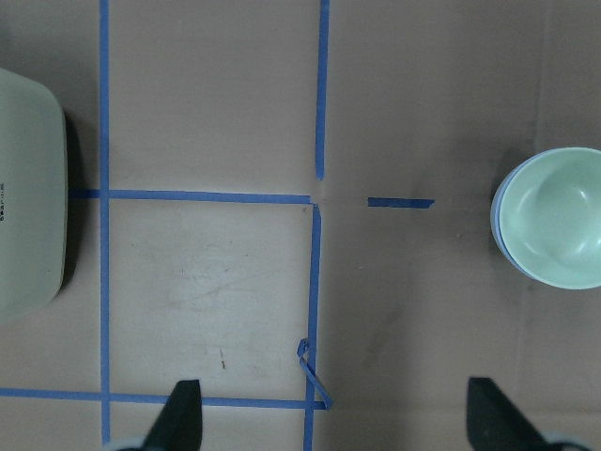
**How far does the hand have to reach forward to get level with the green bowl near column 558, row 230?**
About 318 millimetres, forward only.

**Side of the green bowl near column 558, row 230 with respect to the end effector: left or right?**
Easy: right.

